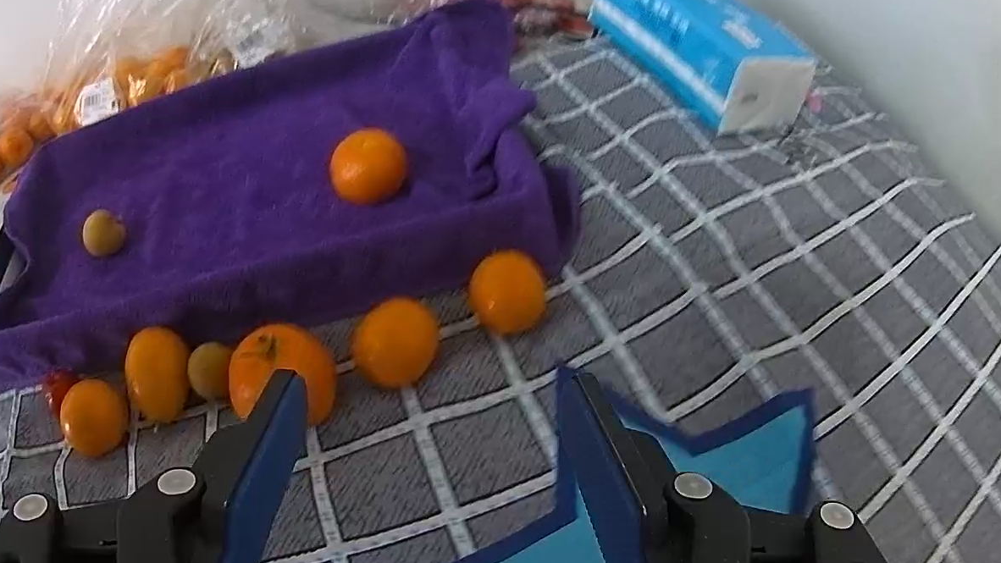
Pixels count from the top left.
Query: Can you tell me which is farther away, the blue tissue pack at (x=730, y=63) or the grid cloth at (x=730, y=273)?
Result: The blue tissue pack is the more distant one.
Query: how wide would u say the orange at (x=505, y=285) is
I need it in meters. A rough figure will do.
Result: Something like 0.03 metres.
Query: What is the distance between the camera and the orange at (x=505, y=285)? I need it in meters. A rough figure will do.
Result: Looks like 0.20 metres.
